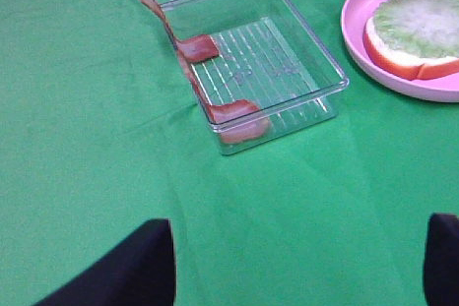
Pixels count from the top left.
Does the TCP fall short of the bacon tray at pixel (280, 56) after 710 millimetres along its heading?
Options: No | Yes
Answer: No
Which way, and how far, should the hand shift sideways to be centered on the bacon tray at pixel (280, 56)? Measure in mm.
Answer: 13 millimetres left
